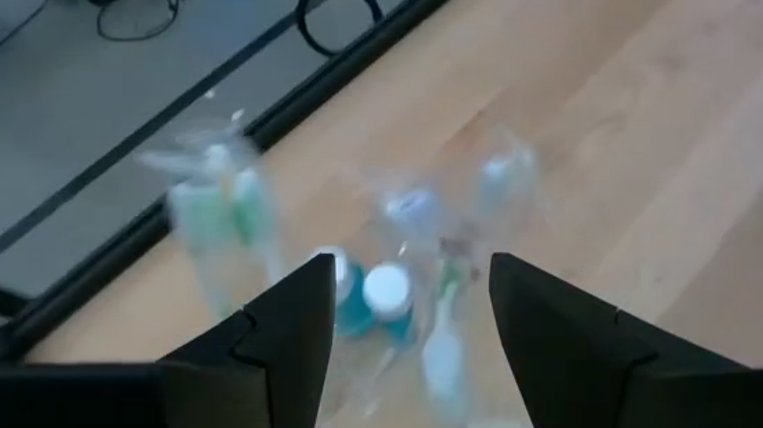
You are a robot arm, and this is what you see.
Move the end effector until it points at the white cap at 388,284 — how far in each direction, sideways and vertical?
1. 0.001 meters to the left, 0.060 meters up
2. 0.001 meters to the left, 0.060 meters down
2
If the gripper moves 0.05 meters in the direction it points, is it still short of the white cap at 388,284, or not?
1. No
2. Yes
2
